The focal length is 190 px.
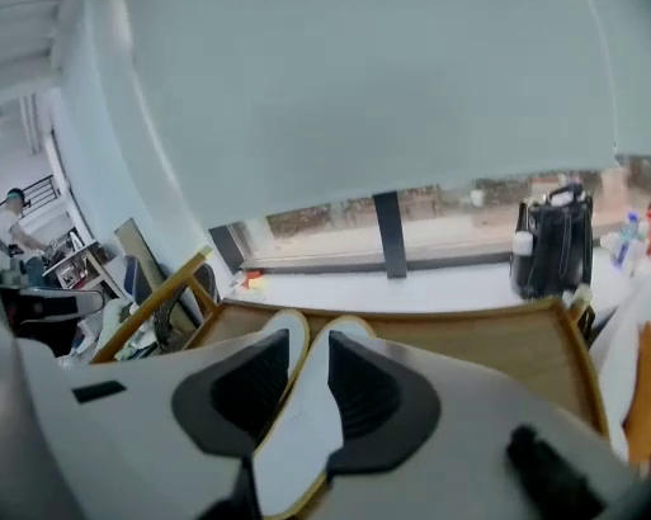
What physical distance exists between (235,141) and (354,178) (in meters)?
0.426

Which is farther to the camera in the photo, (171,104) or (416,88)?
(171,104)

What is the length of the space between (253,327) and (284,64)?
0.664 meters

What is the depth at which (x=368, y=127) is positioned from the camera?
41.9 centimetres

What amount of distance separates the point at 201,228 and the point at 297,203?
635 millimetres

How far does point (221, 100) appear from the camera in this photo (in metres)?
0.454

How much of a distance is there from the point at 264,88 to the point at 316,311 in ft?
1.997

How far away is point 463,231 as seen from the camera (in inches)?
29.13

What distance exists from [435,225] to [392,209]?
14.05 inches

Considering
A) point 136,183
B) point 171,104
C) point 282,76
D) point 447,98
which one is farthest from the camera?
point 136,183

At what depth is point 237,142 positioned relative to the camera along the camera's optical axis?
536 mm

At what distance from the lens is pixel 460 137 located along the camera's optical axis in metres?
0.368

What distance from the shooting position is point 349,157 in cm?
48.2

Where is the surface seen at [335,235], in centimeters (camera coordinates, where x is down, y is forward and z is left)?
(-12.5, 96.9, -5.3)

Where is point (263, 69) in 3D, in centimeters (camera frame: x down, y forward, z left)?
(-54.0, 37.3, 16.8)

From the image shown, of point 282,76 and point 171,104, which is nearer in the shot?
point 282,76

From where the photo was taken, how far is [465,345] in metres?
0.217

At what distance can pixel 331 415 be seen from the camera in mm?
206

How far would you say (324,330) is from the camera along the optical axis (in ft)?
0.994

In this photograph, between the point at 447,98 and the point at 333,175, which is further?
the point at 333,175

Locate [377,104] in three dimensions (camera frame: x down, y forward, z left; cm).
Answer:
(-37.8, 37.9, -13.7)

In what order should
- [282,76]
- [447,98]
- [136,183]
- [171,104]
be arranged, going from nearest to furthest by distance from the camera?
[447,98], [282,76], [171,104], [136,183]

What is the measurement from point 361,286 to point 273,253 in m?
0.597
